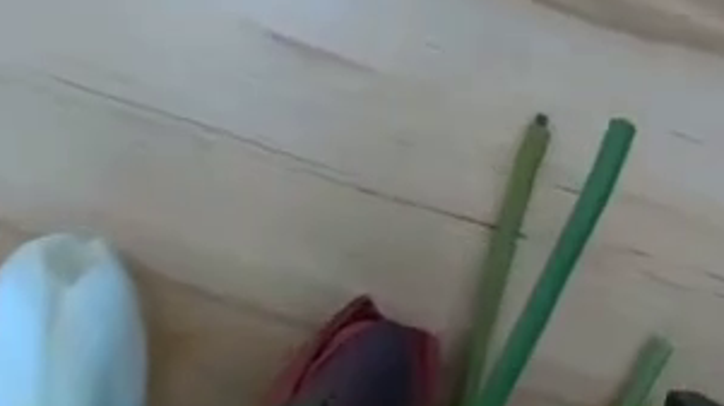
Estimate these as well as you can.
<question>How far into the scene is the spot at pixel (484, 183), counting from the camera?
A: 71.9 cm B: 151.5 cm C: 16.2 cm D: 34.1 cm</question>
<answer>C</answer>
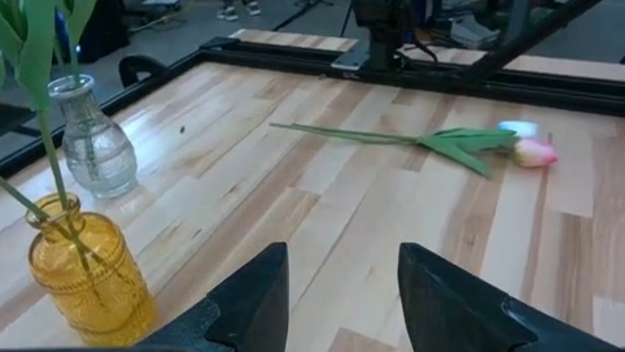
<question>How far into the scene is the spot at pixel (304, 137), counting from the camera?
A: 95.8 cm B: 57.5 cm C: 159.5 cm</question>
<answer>B</answer>
